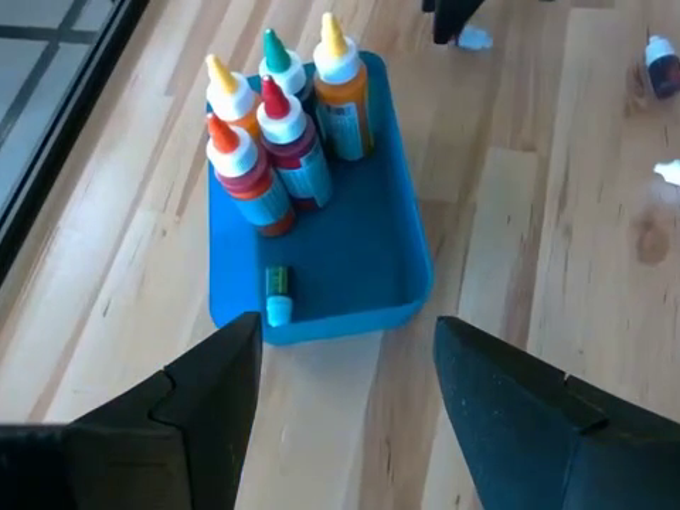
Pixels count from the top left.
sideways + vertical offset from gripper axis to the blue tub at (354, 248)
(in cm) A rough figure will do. right 2 cm, then down 5 cm
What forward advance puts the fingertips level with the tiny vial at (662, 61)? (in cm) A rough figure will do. 25 cm
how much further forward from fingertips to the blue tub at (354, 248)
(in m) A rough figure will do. 0.21 m
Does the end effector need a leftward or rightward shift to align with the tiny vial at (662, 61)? right
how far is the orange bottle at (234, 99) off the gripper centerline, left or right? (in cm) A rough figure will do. left 6 cm
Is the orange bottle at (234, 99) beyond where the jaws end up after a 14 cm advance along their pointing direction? yep
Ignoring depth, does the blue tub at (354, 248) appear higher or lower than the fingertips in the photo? higher
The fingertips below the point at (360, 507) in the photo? nope
